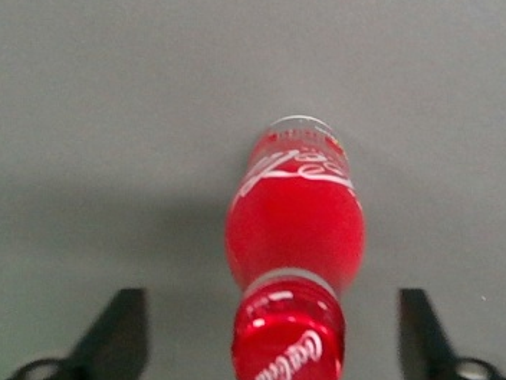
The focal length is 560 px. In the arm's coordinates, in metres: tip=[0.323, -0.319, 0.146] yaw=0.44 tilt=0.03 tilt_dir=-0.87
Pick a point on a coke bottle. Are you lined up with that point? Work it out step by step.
Coke bottle: at (295, 219)
Where the gripper would land: (265, 309)
Offset right in the image ≈ 0.008 m
Offset up in the image ≈ 0.017 m
Image right, in the arm's axes = (cos(yaw), sin(yaw)) = (cos(0.44), sin(0.44)) = (0.905, 0.426)
Image up, in the arm's axes = (-sin(yaw), cos(yaw)) = (-0.426, 0.905)
Move = offset right · image right + offset up · image up = 0.008 · (0.905, 0.426) + 0.017 · (-0.426, 0.905) = (0.000, 0.019) m
Target = tip + move = (0.323, -0.319) + (0.000, 0.019) = (0.323, -0.300) m
Length of the move = √(0.000² + 0.019²) = 0.019 m
Lined up (within 0.02 m)? 0.019 < 0.02, so yes
